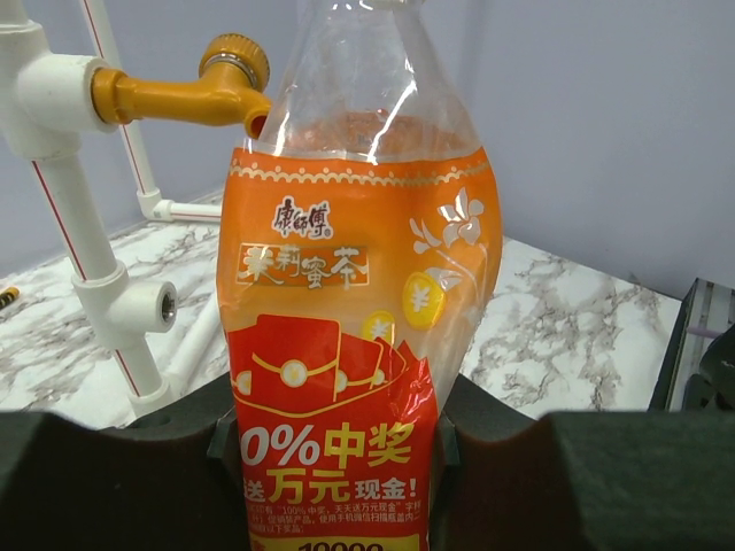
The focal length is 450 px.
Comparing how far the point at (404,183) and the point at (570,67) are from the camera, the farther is the point at (570,67).
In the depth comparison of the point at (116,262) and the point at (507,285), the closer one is the point at (116,262).
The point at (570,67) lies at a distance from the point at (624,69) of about 0.066 metres.
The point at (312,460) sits 0.075 metres from the camera.
